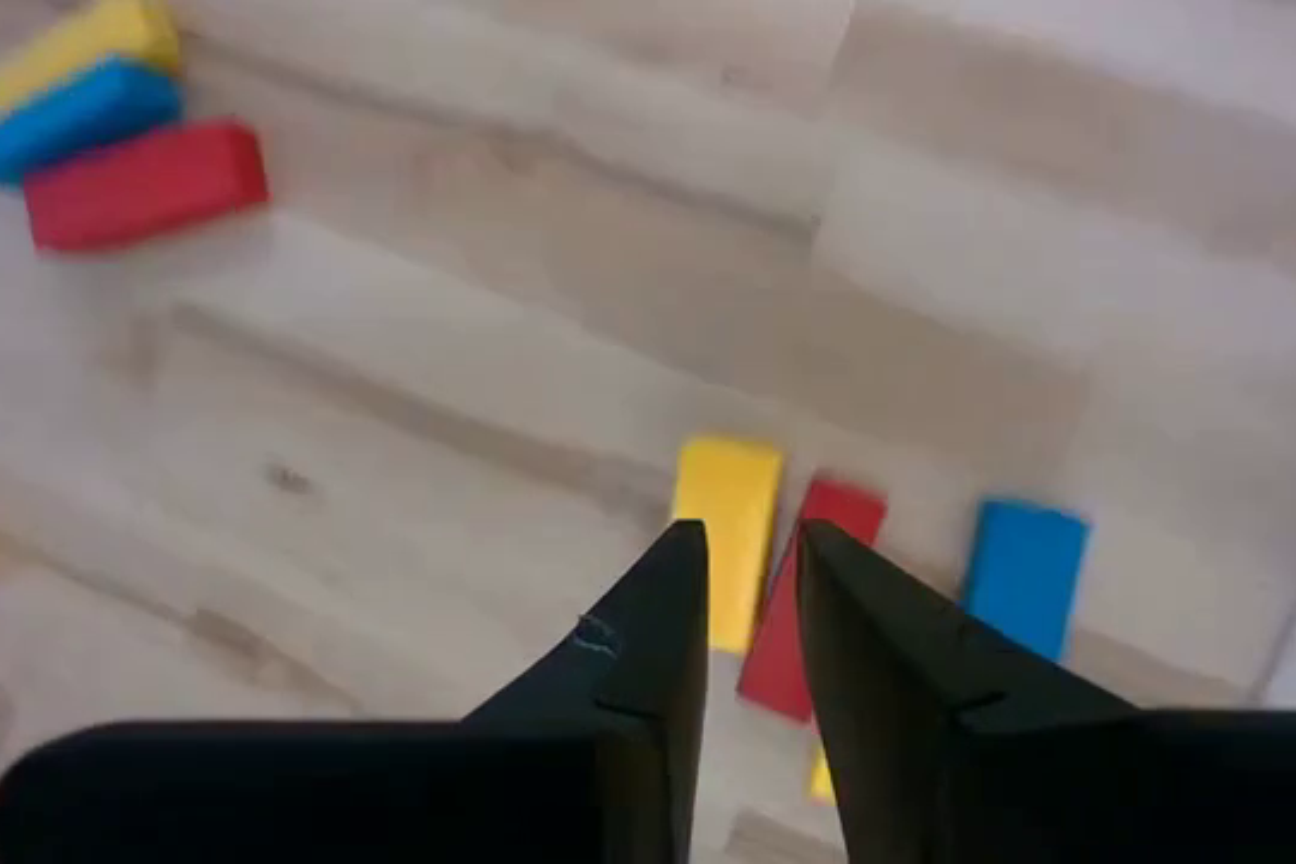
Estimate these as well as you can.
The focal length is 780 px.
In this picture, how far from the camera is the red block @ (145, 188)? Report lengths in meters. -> 0.279 m.
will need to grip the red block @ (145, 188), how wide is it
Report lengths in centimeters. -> 3.3 cm.
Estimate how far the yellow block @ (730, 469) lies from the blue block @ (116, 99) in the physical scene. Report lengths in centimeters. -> 25.2 cm.
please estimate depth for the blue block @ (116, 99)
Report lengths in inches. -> 10.7 in.
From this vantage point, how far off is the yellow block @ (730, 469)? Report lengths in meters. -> 0.230 m.
